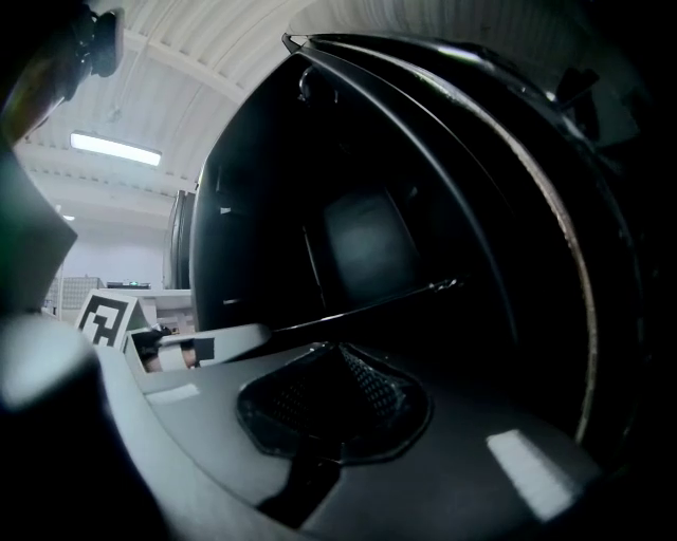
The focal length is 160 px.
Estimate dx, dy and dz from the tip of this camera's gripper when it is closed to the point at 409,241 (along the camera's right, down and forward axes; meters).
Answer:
(0.164, -0.110, 0.231)

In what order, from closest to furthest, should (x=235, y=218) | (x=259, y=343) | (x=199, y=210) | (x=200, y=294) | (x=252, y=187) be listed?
(x=259, y=343)
(x=200, y=294)
(x=199, y=210)
(x=235, y=218)
(x=252, y=187)

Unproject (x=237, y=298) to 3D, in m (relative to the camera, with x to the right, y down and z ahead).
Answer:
(-0.185, 0.058, 0.258)

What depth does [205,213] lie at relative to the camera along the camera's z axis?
0.835 feet

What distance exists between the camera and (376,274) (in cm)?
38.1

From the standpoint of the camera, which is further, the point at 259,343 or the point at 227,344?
the point at 259,343

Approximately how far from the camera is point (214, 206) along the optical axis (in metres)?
0.274

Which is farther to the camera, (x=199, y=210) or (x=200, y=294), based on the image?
(x=199, y=210)

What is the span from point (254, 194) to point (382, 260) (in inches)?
14.52

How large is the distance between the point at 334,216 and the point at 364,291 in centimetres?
23.0

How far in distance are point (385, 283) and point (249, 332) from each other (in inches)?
12.04

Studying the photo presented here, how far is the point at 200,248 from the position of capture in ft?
0.755

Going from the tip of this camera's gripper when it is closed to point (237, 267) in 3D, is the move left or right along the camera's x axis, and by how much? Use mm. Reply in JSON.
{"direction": "left", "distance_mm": 191}

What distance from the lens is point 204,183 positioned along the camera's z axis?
10.47 inches

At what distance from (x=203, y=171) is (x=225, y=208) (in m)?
0.116

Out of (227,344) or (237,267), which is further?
(237,267)

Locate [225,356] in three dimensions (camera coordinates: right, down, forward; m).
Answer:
(-0.091, 0.073, 0.103)

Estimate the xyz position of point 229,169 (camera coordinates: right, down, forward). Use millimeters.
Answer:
(-273, -240, 312)

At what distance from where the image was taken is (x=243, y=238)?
12.30 inches

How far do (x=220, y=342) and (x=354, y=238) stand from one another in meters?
0.364

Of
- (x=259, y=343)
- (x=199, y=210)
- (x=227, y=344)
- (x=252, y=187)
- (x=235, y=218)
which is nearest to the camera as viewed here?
(x=227, y=344)

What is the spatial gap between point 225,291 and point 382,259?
33.4 cm

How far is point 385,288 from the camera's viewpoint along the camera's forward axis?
36.7cm

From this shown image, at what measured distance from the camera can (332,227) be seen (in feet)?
1.484

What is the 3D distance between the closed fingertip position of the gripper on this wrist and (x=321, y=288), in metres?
0.347

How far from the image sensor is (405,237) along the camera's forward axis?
0.344 m
